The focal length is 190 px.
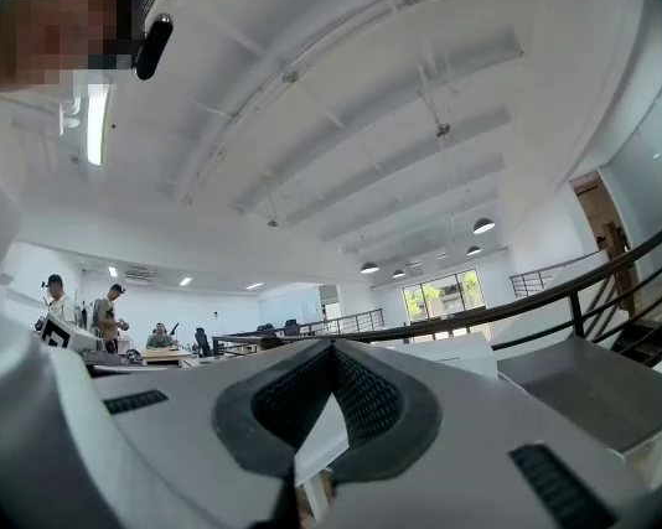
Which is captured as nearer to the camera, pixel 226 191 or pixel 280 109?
pixel 280 109

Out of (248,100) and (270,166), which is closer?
(248,100)

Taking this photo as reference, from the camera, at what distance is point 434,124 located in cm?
236.1

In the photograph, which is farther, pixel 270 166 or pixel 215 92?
pixel 270 166

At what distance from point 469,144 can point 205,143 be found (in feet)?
14.79

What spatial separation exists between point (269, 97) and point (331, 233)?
415.7 cm

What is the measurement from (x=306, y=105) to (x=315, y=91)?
0.785 ft

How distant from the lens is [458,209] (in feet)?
15.14

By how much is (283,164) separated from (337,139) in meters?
1.04

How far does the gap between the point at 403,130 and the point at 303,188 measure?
219.9 centimetres

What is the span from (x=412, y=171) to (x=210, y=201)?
169.22 inches

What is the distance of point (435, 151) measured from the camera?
278.7cm

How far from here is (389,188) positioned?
13.117 feet

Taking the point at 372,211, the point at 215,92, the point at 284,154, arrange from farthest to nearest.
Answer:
the point at 372,211
the point at 284,154
the point at 215,92

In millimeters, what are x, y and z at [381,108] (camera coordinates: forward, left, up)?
(1969, -669, 2080)

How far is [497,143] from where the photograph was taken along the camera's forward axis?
2578 millimetres

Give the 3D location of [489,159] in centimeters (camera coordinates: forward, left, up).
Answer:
(302.9, -355.4, 230.3)

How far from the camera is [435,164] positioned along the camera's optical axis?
3270mm

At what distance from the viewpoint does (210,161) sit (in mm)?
2140

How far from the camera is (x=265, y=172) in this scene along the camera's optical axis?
9.565 feet

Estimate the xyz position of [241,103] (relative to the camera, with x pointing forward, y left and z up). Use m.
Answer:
(1.578, 1.047, 1.818)

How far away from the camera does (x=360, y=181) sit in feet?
11.80

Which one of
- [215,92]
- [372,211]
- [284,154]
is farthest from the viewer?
[372,211]
